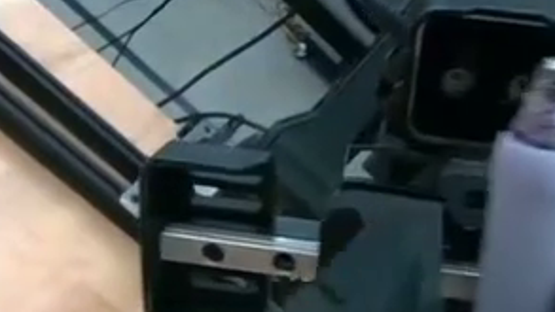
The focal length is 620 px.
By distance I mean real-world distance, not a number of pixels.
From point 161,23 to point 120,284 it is 2.383 m.
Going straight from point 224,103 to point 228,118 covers 1.964 m.
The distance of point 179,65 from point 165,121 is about 1.970 m.
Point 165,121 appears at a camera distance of 0.696 m.
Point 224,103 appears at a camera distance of 2.642 m.
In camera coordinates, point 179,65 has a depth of 2.619 m.
